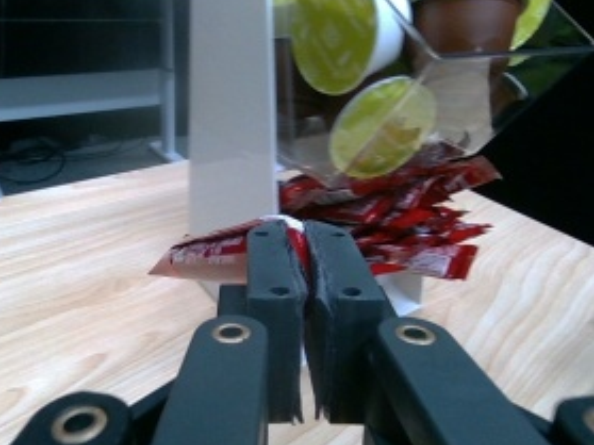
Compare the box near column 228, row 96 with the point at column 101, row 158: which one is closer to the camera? the box near column 228, row 96
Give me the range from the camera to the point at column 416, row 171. approximately 260 millimetres
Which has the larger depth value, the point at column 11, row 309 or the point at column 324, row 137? the point at column 11, row 309
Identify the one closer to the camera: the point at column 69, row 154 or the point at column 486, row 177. the point at column 486, row 177
